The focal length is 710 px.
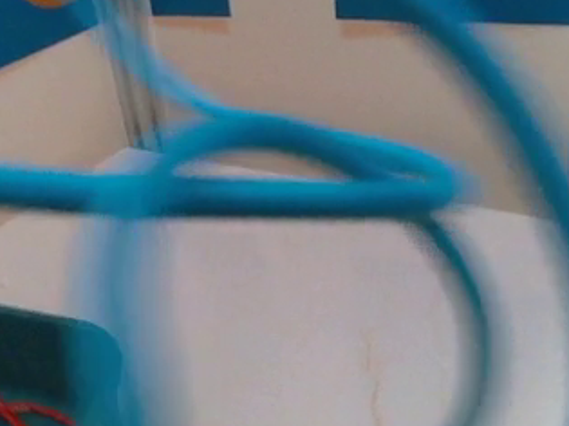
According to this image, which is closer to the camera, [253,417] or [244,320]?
[253,417]

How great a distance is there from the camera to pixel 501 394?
0.400 m

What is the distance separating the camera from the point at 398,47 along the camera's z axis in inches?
24.45

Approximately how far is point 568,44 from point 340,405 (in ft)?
1.094

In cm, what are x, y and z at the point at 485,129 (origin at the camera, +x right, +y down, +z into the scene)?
(16.7, -7.0, 61.4)

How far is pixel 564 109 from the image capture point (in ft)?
1.889

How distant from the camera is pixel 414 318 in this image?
46.4cm

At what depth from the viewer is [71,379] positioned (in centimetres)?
39.7

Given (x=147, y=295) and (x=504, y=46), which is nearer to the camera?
(x=147, y=295)

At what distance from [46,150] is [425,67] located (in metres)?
0.366

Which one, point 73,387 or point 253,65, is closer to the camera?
point 73,387

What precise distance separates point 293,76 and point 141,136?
201 millimetres

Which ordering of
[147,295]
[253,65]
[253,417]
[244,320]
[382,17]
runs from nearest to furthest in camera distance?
[253,417] → [244,320] → [147,295] → [382,17] → [253,65]

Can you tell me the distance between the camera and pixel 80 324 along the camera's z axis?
0.381 m

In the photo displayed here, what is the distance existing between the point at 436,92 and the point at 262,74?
0.566ft

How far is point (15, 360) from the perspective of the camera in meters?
0.409

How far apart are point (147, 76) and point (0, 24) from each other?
0.564 ft

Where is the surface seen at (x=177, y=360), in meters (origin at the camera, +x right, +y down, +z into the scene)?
(-0.068, 0.094, 0.447)

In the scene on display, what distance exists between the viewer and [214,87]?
0.735 m

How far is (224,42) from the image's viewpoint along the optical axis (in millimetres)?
705

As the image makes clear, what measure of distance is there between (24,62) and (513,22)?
1.399 ft

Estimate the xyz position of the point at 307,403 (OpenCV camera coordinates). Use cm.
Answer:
(1.3, 10.9, 40.5)

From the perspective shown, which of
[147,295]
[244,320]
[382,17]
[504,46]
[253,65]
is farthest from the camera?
[253,65]
